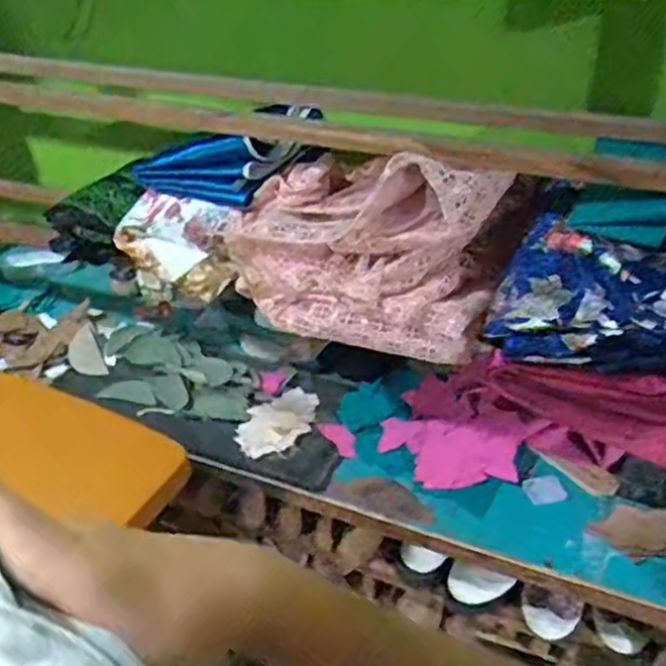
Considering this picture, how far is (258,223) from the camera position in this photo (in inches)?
33.47

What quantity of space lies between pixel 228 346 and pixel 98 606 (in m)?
1.059

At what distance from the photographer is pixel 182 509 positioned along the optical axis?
1.263m

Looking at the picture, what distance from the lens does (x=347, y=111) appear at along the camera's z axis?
1.043 metres

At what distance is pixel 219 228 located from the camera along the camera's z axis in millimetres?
939

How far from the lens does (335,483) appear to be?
1028 mm

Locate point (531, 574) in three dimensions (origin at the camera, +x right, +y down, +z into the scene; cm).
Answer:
(25.6, 31.3, 90.6)

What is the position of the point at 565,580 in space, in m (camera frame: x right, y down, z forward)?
(0.295, 0.314, 0.889)

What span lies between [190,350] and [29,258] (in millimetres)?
495

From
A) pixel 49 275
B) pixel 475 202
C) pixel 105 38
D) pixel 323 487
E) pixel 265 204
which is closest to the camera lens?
pixel 475 202

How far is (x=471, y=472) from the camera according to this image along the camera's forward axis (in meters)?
1.021

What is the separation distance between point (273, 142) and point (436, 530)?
0.564 metres

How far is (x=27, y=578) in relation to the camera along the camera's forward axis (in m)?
0.245

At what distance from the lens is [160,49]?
1307mm

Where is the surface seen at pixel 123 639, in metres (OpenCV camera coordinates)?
(-0.073, 0.106, 0.243)

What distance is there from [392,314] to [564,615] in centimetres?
55.4

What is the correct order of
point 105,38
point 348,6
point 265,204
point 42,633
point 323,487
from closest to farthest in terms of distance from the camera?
point 42,633 → point 265,204 → point 323,487 → point 348,6 → point 105,38

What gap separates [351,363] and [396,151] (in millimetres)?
483

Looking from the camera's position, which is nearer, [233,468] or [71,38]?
[233,468]

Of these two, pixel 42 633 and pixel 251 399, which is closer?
pixel 42 633

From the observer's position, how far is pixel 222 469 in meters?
1.052

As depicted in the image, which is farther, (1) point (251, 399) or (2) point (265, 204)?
(1) point (251, 399)

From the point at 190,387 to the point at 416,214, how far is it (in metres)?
0.534
